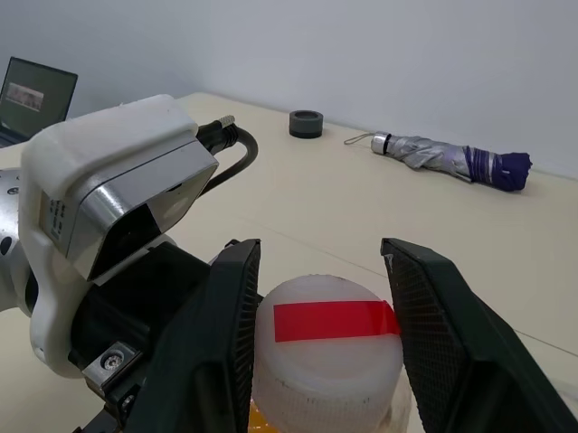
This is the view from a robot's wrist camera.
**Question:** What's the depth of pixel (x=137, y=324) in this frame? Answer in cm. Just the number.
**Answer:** 11.2

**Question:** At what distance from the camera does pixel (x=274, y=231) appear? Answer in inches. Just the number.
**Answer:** 15.7

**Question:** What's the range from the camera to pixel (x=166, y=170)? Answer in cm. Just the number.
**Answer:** 9.0

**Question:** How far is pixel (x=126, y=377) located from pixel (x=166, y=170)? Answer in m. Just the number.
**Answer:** 0.066

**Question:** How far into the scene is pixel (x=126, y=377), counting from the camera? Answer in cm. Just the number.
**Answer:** 10.7

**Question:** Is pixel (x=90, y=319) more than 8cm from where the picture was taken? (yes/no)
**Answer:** yes

